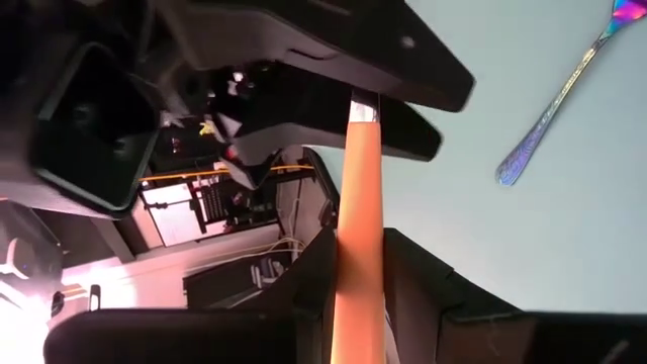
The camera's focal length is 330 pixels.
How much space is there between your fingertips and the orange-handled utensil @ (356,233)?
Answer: ~1.7 centimeters
